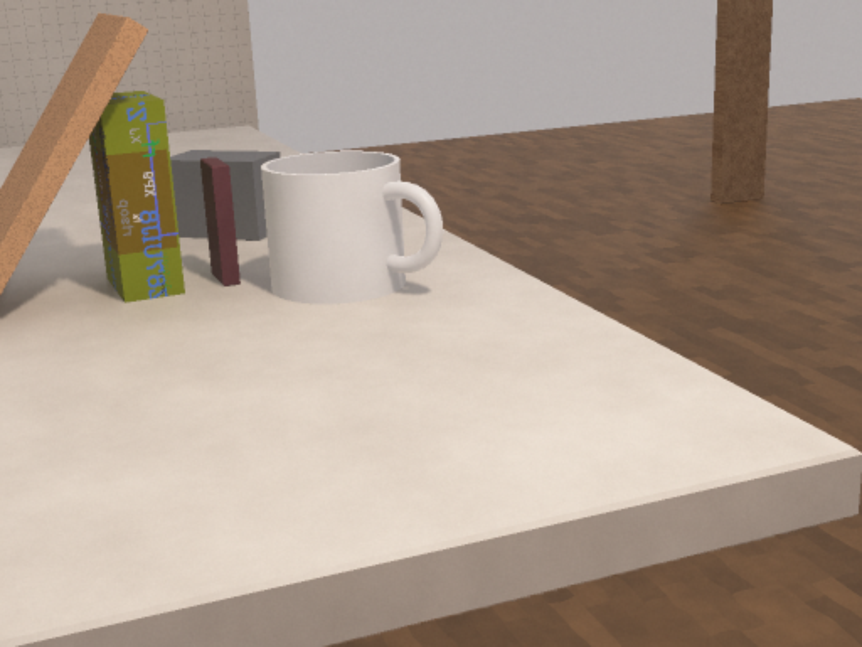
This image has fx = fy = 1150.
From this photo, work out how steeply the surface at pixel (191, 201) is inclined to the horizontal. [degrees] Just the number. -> 90
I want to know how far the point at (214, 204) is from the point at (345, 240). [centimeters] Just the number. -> 9.7
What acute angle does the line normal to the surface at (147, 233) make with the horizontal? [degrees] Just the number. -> 0
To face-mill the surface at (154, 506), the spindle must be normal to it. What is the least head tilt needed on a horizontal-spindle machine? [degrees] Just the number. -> 90
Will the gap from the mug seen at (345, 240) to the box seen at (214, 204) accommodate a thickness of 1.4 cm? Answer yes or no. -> yes
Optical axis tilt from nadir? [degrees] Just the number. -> 72
